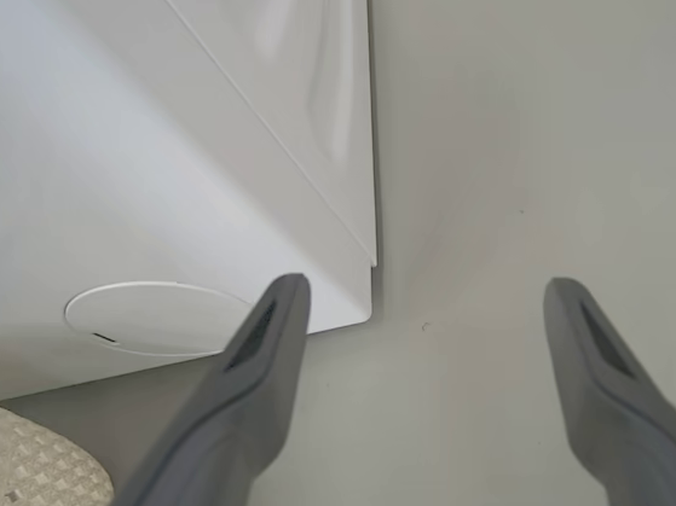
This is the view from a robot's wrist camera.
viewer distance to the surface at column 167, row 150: 0.228 meters
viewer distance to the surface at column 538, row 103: 0.399 meters
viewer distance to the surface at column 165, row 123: 0.218 meters
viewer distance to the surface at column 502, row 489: 0.302 meters
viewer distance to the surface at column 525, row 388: 0.318 meters
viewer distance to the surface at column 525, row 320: 0.335 meters
